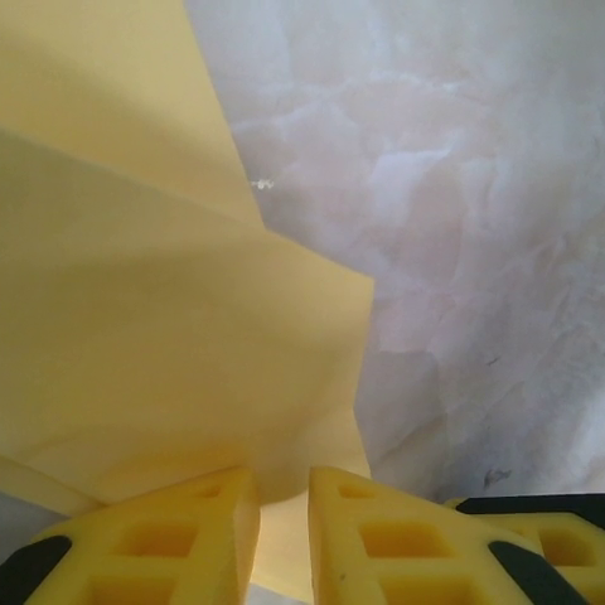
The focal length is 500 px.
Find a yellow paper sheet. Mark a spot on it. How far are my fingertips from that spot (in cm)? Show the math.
Where the fingertips would meet: at (279, 487), depth ≈ 9.4 cm
Yellow paper sheet: at (116, 337), depth ≈ 7.0 cm
Ahead = object depth - fingertip depth = 7.0 - 9.4 = -2.4 cm
Right of the fingertips ≈ -2.3 cm
Down from the fingertips ≈ -3.0 cm
Distance = sqrt(ahead^2 + right^2 + down^2) = sqrt((-2.4)^2 + (-2.3)^2 + (-3.0)^2) = 4.5 cm
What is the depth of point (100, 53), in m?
0.060
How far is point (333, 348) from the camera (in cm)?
9.6
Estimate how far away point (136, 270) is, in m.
0.069
